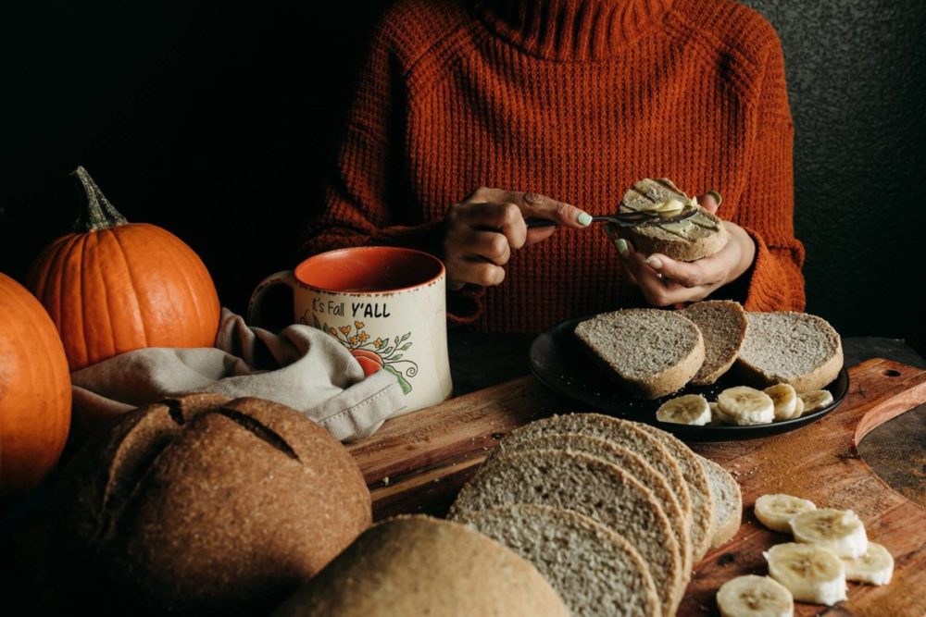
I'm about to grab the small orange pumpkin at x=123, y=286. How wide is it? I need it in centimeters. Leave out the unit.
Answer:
13.4
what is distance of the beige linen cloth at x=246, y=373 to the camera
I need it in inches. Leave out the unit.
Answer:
31.6
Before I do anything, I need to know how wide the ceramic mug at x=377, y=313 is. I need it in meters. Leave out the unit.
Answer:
0.081
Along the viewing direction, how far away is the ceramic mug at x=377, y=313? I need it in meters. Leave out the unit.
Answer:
0.765
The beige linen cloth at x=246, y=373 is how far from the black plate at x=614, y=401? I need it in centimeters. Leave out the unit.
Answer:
25.7
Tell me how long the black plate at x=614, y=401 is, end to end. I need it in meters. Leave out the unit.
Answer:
0.216
